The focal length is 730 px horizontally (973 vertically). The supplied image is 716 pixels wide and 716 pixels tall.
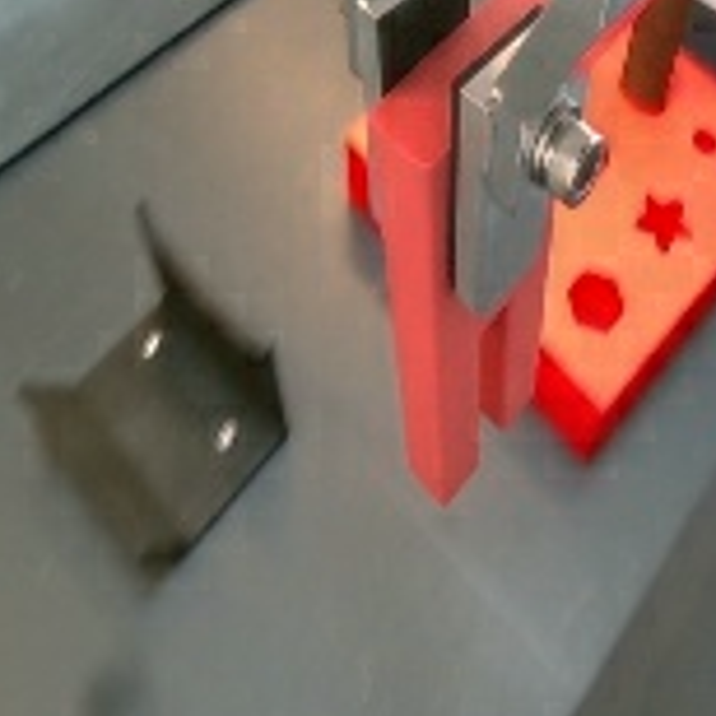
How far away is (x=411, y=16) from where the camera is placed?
0.125 metres

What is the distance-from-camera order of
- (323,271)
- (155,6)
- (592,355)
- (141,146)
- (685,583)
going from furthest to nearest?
(155,6) > (141,146) > (323,271) > (592,355) > (685,583)

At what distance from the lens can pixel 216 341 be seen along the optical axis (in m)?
0.454

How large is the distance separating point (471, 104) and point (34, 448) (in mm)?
427

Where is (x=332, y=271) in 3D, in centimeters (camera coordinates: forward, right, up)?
(51.7, -1.7, 4.6)

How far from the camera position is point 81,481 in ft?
1.367

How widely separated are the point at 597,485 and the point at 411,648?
0.137 meters

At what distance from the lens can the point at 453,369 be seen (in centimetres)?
16.3

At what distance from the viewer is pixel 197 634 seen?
413 mm

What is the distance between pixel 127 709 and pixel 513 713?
20.8 cm

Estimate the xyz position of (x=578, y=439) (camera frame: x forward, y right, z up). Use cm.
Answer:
(43.4, 13.5, -3.7)

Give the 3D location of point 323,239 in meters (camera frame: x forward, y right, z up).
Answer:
(0.530, -0.024, 0.064)

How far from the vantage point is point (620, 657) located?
0.378 meters

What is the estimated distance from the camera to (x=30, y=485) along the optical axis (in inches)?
18.10

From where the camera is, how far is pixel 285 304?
0.507 m

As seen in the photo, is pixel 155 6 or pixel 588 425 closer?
pixel 588 425

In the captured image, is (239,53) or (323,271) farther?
(239,53)

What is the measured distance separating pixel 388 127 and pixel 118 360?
39.6 cm

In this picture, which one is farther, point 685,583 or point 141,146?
point 141,146

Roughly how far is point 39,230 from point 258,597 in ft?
0.909

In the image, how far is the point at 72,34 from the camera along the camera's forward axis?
59.1 cm

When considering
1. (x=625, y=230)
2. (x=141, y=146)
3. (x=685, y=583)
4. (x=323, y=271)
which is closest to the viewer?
(x=685, y=583)

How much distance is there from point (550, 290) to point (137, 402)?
0.869ft
